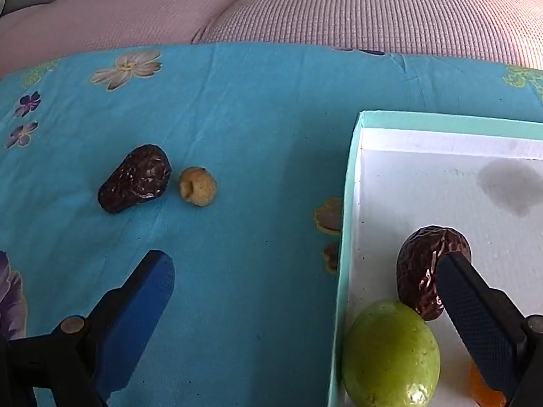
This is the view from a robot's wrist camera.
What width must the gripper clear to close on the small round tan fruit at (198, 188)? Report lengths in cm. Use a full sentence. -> The physical width of the small round tan fruit at (198, 188) comes out to 2.4cm.
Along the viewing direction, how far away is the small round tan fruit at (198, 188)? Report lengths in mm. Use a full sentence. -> From where the picture was taken, the small round tan fruit at (198, 188) is about 193mm away.
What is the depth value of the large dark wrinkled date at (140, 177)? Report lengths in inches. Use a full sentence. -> The large dark wrinkled date at (140, 177) appears at a camera distance of 7.5in.
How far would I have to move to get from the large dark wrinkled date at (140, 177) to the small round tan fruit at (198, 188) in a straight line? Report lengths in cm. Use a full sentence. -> distance from the large dark wrinkled date at (140, 177) to the small round tan fruit at (198, 188) is roughly 3.8cm
